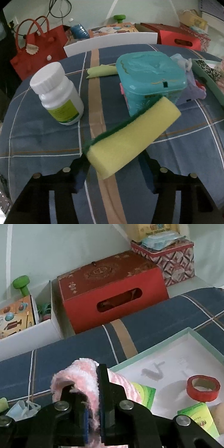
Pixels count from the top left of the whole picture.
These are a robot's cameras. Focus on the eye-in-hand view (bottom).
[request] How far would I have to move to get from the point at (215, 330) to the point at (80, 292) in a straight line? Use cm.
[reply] That's roughly 40.0 cm.
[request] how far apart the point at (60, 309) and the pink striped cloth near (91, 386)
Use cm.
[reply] They're about 59.9 cm apart.
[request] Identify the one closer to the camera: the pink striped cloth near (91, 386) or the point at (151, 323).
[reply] It's the pink striped cloth near (91, 386).
